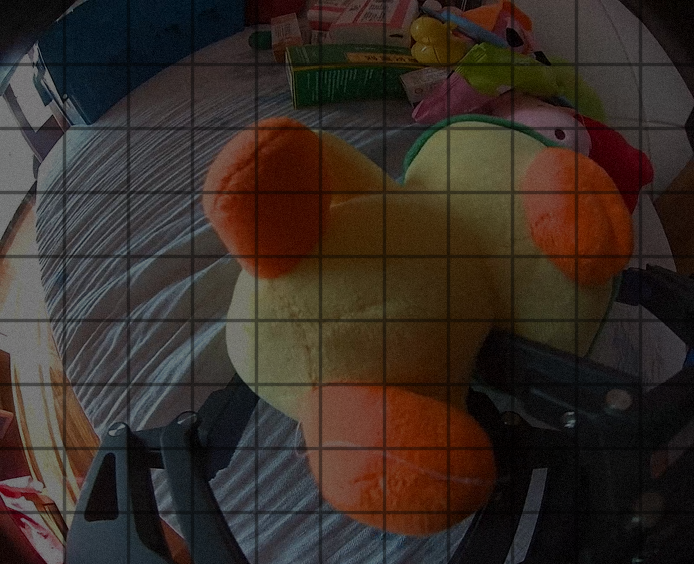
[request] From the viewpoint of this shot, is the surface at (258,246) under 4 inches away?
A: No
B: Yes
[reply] B
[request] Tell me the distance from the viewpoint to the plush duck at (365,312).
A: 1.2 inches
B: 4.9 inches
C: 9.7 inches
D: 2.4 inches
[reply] D
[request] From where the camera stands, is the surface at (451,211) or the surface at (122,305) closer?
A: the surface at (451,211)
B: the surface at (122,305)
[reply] A
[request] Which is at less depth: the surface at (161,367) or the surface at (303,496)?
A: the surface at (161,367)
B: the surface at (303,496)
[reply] B
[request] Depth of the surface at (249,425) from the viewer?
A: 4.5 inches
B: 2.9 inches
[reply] A
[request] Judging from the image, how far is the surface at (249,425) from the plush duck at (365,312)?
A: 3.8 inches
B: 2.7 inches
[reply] A
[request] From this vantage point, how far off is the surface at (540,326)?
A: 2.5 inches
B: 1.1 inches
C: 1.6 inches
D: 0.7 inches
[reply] A
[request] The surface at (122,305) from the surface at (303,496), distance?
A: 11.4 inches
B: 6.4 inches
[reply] B
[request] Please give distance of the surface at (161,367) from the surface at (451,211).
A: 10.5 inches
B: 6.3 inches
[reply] B
